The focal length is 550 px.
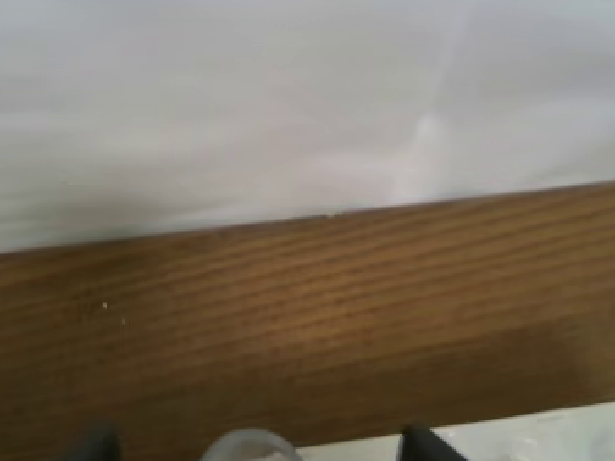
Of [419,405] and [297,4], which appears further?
[419,405]

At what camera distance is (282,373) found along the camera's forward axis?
0.750 ft

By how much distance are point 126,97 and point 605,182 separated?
0.270 metres

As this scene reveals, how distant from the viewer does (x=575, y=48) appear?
248 mm

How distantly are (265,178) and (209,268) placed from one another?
5.0 cm

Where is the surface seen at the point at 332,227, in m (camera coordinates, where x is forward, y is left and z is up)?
(0.285, -0.012, 0.001)

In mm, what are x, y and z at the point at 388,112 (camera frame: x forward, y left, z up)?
(248, -35, 52)

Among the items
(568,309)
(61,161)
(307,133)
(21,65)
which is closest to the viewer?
(21,65)

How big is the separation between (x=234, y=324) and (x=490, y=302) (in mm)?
121

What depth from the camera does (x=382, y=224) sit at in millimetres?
291

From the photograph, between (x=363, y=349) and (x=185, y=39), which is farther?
(x=363, y=349)

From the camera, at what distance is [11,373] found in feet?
0.702

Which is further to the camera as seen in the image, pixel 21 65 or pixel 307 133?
pixel 307 133

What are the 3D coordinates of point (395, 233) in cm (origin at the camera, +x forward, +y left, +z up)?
(28.7, -4.4, -0.2)

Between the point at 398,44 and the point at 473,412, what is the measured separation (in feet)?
0.495

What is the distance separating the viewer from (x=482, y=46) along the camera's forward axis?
0.767 ft

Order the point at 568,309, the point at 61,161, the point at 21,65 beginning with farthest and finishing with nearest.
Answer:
the point at 568,309 > the point at 61,161 > the point at 21,65

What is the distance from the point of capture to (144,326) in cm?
23.6

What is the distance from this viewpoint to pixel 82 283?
246 mm

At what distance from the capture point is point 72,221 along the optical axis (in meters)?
0.251

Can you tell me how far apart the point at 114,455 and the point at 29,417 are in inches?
5.64

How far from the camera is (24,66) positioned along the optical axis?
7.39 inches

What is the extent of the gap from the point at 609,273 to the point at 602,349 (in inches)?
1.87
